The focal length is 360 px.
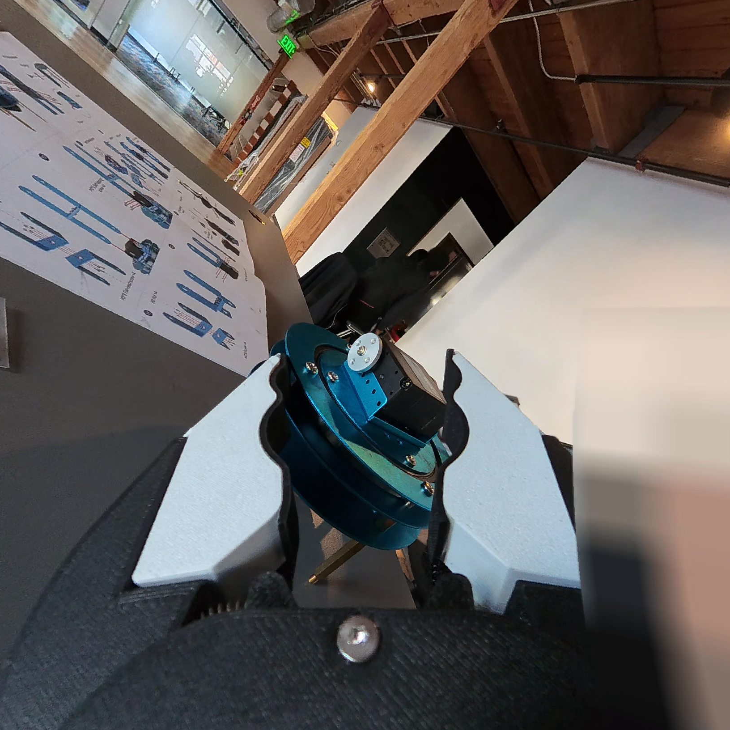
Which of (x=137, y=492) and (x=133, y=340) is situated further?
(x=133, y=340)

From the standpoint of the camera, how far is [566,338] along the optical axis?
7.617 feet

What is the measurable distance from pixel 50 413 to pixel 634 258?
2901 millimetres

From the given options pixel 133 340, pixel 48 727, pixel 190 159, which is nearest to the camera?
pixel 48 727

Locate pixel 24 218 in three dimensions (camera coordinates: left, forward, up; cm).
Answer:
(18.6, 20.6, 7.9)

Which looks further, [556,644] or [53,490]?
[53,490]

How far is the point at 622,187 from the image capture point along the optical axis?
8.635ft

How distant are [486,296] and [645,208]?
112.6 centimetres

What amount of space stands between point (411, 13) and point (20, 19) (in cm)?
417.2

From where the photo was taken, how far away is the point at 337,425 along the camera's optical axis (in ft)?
0.41

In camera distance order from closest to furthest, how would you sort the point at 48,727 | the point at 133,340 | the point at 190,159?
the point at 48,727 < the point at 133,340 < the point at 190,159

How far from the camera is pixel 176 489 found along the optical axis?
7.6 cm

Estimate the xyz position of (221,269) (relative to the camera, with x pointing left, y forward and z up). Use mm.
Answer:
(131, 339, 86)

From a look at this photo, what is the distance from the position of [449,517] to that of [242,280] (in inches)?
13.36

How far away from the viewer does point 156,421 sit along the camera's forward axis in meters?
0.17

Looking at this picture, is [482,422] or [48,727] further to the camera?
[482,422]

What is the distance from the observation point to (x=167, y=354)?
215 mm

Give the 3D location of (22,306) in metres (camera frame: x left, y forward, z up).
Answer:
(0.153, 0.165, 0.025)

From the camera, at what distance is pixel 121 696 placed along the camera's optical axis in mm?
43

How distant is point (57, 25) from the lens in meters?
4.75

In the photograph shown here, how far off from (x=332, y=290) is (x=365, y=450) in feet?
7.24

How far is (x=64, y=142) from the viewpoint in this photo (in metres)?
0.28

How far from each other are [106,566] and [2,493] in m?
0.08
